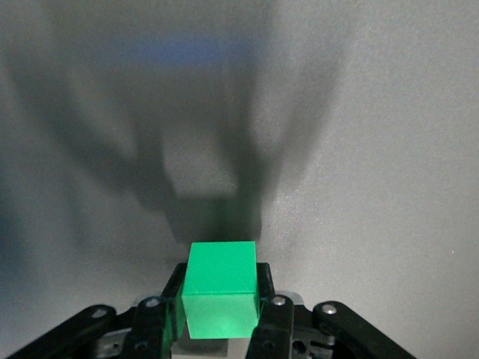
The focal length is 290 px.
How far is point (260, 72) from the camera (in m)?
0.125
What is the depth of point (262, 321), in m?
0.106
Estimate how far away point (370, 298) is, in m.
0.202
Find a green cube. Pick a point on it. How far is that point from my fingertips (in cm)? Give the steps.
Where the fingertips would meet: pixel (223, 292), depth ≈ 16.4 cm
Green cube: pixel (220, 288), depth ≈ 13.1 cm
Forward = object depth − fingertip depth = 13.1 − 16.4 = -3.3 cm
Right of the fingertips ≈ 0.1 cm
Down from the fingertips ≈ -1.5 cm
Distance = √(forward² + right² + down²) = √((-3.3)² + 0.1² + (-1.5)²) = 3.6 cm
